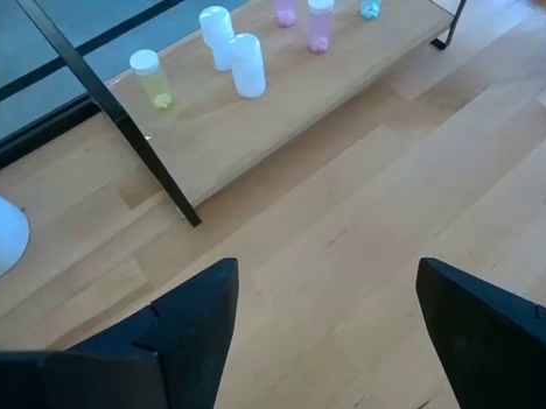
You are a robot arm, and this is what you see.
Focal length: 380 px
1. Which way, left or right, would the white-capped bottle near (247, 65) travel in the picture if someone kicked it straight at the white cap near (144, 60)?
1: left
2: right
1: left
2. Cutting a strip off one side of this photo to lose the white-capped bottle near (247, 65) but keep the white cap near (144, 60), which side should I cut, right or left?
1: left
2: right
2: right
